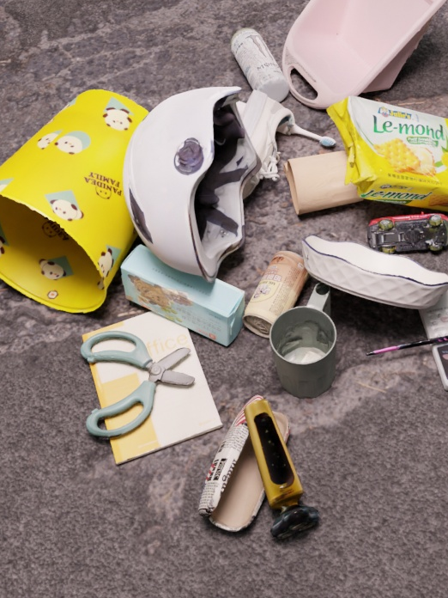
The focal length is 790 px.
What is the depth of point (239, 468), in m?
0.921
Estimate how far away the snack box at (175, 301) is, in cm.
108.8
